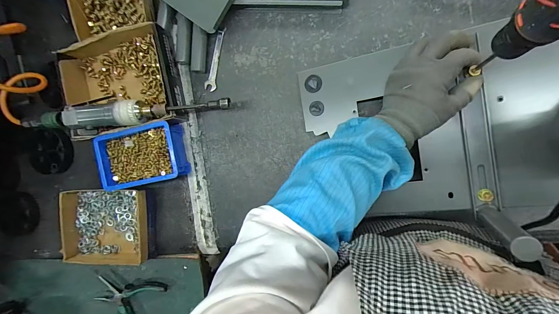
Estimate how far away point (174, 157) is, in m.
0.454
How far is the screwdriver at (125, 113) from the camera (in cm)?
44.5
